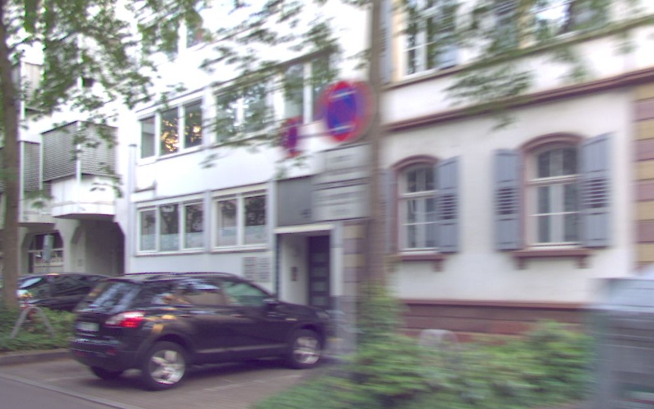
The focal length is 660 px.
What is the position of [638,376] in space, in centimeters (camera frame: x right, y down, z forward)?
(424, 227, 855)

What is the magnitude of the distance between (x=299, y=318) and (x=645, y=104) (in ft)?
21.1

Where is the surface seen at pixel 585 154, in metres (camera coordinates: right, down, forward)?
(4.30, -0.80, 10.76)

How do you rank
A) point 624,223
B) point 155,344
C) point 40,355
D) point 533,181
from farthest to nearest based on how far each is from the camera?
1. point 40,355
2. point 533,181
3. point 624,223
4. point 155,344

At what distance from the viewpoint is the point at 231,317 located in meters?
10.0

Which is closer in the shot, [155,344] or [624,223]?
[155,344]

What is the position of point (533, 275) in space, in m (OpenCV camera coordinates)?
(3.64, 1.21, 11.32)

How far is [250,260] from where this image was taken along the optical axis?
17.2 m

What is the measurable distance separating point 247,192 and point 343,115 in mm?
11763

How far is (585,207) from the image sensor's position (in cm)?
1066

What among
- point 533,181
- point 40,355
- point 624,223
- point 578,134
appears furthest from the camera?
point 40,355

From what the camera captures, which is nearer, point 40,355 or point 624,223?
point 624,223

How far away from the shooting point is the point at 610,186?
10.4 m

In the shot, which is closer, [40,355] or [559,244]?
[559,244]

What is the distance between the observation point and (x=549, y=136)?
1133cm

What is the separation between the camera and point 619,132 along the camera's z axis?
1044 centimetres

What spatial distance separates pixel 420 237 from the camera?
1416 centimetres

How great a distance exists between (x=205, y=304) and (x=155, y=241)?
37.3 feet

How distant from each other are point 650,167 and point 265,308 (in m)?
6.39

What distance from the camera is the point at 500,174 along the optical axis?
11.9 meters

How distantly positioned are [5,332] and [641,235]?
11742 mm

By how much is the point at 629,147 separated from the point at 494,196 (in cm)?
256

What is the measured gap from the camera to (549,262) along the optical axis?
1113cm
